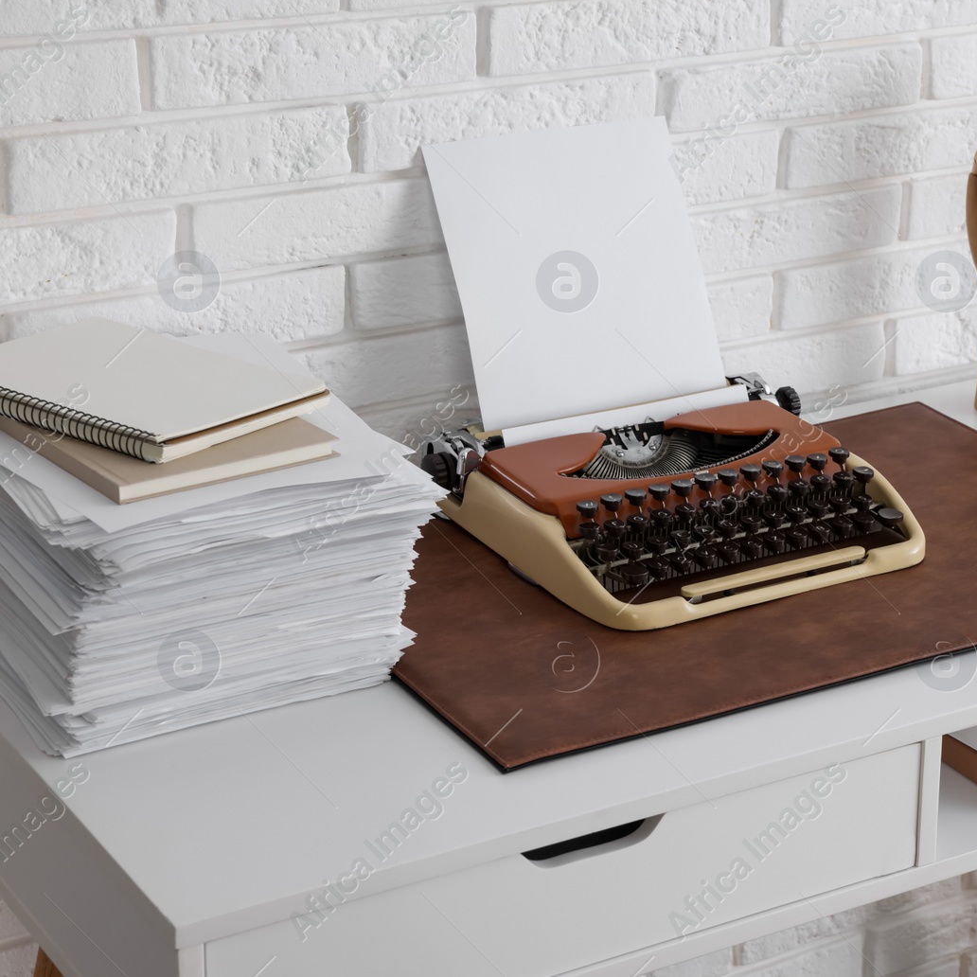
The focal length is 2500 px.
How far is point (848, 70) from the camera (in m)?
2.11
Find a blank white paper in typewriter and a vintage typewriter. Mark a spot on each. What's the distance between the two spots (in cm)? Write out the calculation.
Blank white paper in typewriter: pixel (576, 272), depth ≈ 198.1 cm
Vintage typewriter: pixel (681, 512), depth ≈ 181.0 cm
Gap in the image plane ≈ 20.7 cm
Depth gap = 198.1 − 181.0 = 17.1 cm
Straight-line distance = √(gap in the image plane² + depth gap²) = √(20.7² + 17.1²) = 26.8 cm
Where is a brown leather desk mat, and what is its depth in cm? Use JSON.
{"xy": [794, 640], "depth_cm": 173.5}
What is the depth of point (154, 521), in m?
1.56
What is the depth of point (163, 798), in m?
1.55
